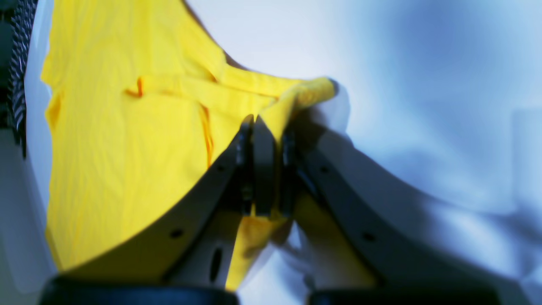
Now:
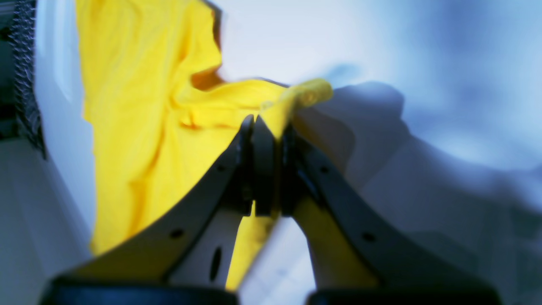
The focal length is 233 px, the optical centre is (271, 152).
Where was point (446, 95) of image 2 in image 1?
out of view
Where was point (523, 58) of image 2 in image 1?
out of view
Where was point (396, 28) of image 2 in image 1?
out of view
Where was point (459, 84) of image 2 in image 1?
out of view
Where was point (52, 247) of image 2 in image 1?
[4, 264]
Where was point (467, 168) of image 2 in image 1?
out of view
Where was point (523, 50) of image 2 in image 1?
out of view
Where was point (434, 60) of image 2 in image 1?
out of view
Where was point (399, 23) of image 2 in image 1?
out of view
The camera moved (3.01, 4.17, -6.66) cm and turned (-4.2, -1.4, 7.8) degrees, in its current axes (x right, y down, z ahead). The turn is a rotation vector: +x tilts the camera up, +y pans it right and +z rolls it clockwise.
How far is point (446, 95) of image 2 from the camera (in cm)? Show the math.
Match in image 1: out of view, so can't triangulate
Depth by eye ~ 8.9 cm
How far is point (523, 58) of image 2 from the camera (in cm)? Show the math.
Match in image 1: out of view, so can't triangulate
Depth by eye ~ 7.4 cm
